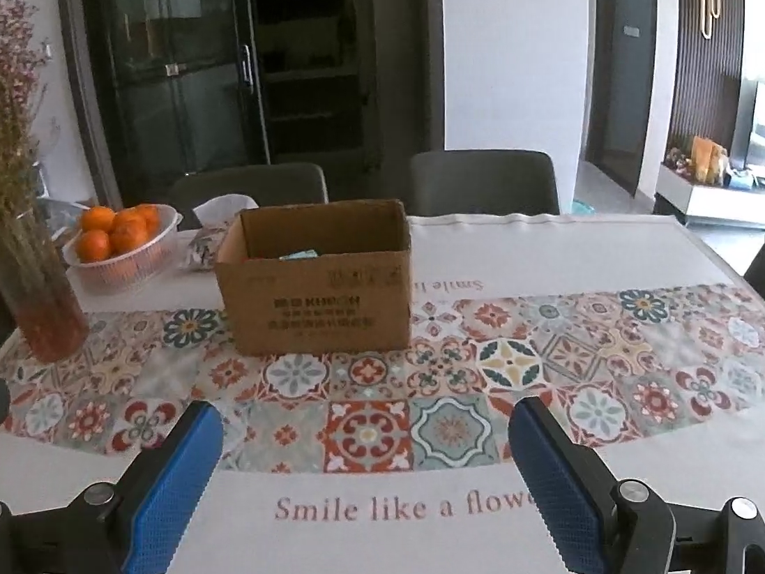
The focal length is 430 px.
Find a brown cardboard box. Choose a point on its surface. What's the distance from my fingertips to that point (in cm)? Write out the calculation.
Where the fingertips would meet: pixel (367, 406), depth ~ 12.9 cm
Brown cardboard box: pixel (343, 300), depth ~ 51.0 cm
Ahead = object depth - fingertip depth = 51.0 - 12.9 = 38.1 cm
Right of the fingertips ~ -2.5 cm
Down from the fingertips ~ -2.2 cm
Distance = sqrt(ahead**2 + right**2 + down**2) = sqrt(38.1**2 + (-2.5)**2 + (-2.2)**2) = 38.2 cm
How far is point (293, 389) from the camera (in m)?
0.516
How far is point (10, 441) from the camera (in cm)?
42.5
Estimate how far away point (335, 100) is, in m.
1.769
